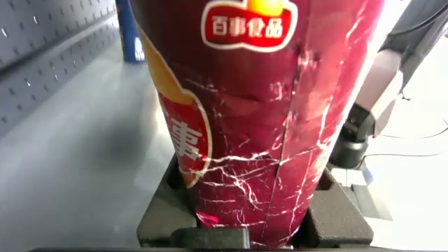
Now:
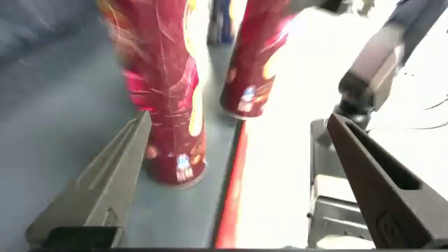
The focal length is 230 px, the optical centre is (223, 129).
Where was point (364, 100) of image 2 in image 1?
[365, 129]
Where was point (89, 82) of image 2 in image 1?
[45, 135]
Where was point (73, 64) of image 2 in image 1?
[22, 111]
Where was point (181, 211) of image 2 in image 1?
out of view
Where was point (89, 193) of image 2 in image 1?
on the gripper
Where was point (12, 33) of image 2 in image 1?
out of view
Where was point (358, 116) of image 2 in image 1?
[357, 143]
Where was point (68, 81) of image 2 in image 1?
[16, 136]
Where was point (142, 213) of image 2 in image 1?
out of view
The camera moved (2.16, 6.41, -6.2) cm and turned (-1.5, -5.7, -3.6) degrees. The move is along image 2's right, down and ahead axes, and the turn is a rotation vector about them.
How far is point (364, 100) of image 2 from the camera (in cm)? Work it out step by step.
Match in image 1: (365, 129)
Lens distortion: small
Without the rotation = (365, 129) rotated by (1.5, 5.7, 3.6) degrees = (399, 133)
Parallax in x = 399 − 364 = 35 px
Pixels from centre = 399 − 223 = 176 px
Depth = (focal length × move right − pixels from centre × move ahead) ÷ parallax = (230 × 2.16 − 176 × (-6.2)) ÷ 35 = (496.8 − (-1091.2)) ÷ 35 = 1588 ÷ 35 = 45.4 cm
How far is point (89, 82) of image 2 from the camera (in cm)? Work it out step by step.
Match in image 1: (45, 135)
Lens distortion: small
Without the rotation = (45, 135) rotated by (1.5, 5.7, 3.6) degrees = (79, 119)
Parallax in y = 119 − 82 = 37 px
Pixels from centre = 119 − 129 = -10 px
Depth = (focal length × move down − pixels from centre × move ahead) ÷ parallax = (230 × 6.41 − (-10) × (-6.2)) ÷ 37 = (1474.3 − 62) ÷ 37 = 1412.3 ÷ 37 = 38.2 cm
